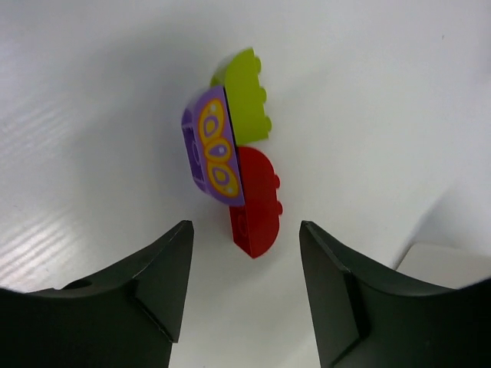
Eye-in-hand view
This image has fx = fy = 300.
I need the distance from the fingertips to the lime green lego.
A) 0.13 metres
B) 0.03 metres
C) 0.05 metres
D) 0.08 metres
D)
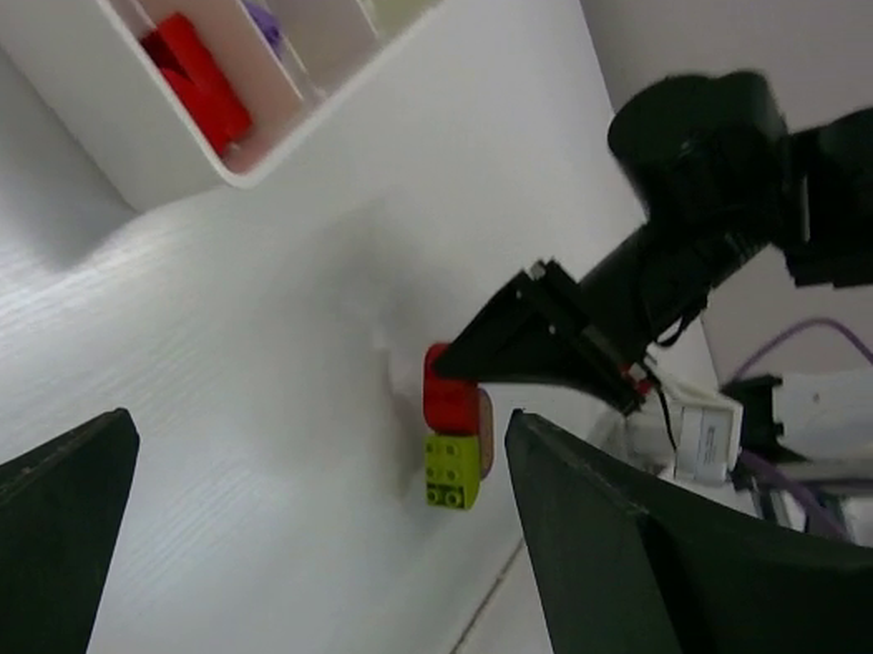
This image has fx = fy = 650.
I need the distance from the fingertips to the lime green lego at pixel 453,458.
A) 0.29 metres
B) 0.07 metres
C) 0.11 metres
D) 0.18 metres
A)
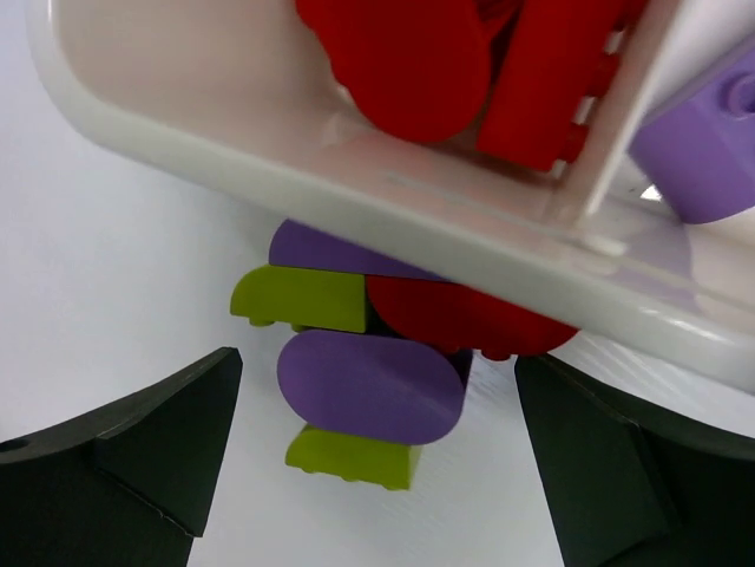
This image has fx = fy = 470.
I need the distance from the fingertips to the purple lego at pixel 383,389. [meters]
0.01 metres.
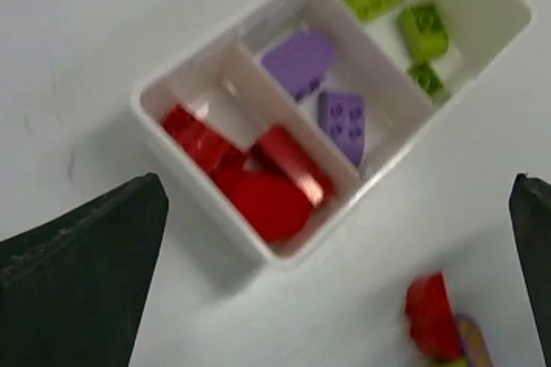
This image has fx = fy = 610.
I need the distance from the fingertips to the purple lego at pixel 297,61.
A) 1.45 metres
B) 3.09 metres
C) 0.32 metres
D) 0.68 metres
C)
